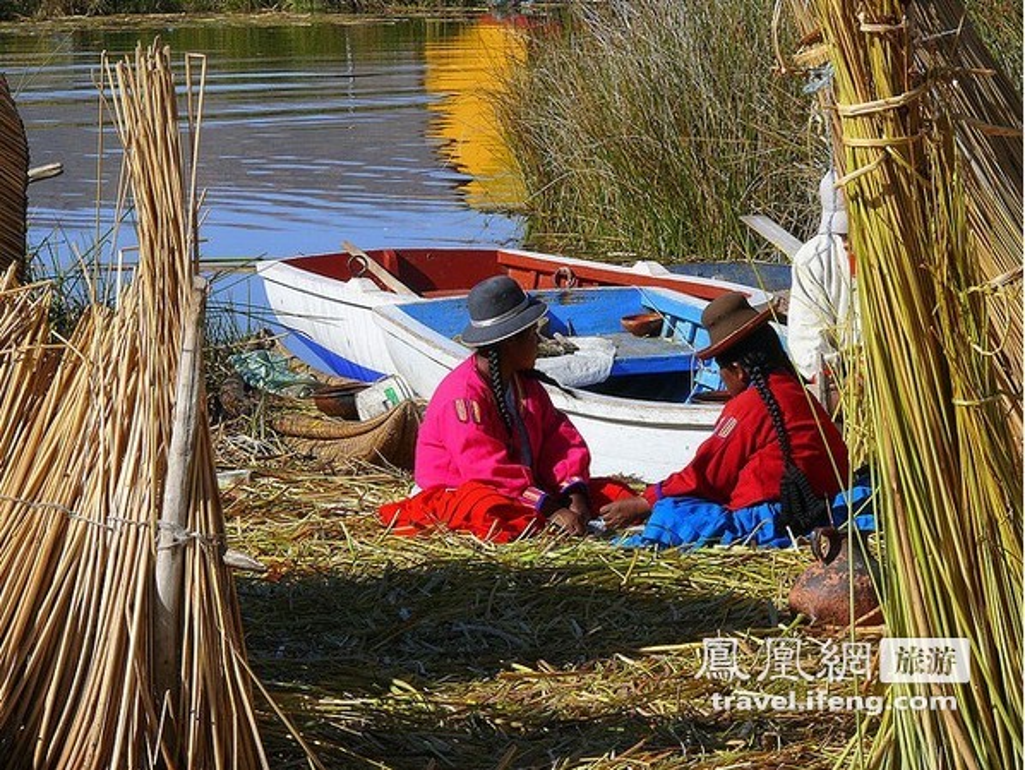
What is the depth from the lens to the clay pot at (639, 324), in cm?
1633.8
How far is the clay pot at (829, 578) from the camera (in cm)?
867.6
